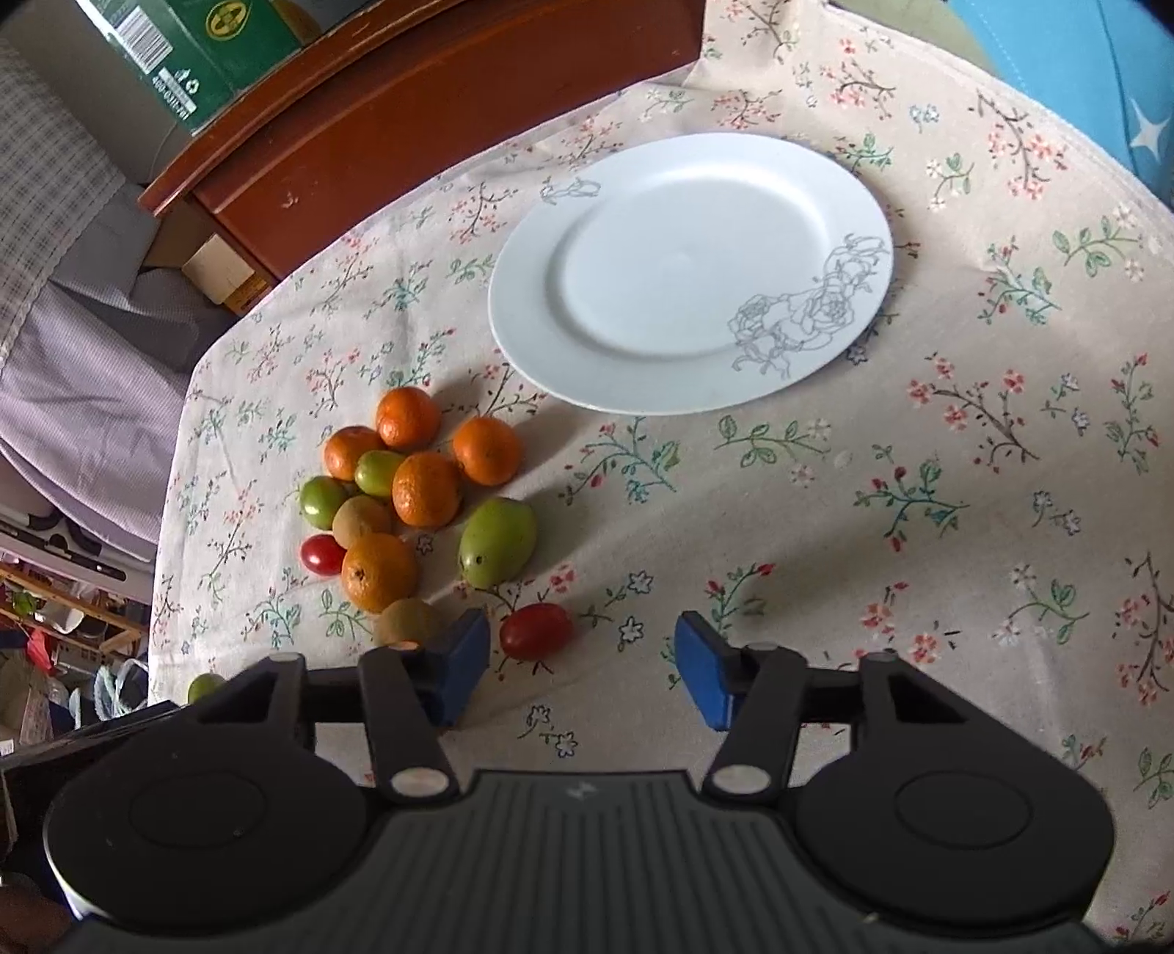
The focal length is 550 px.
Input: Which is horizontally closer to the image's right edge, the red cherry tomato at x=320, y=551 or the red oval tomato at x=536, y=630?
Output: The red oval tomato
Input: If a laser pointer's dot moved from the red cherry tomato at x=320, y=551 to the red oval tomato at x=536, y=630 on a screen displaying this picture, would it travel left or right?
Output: Right
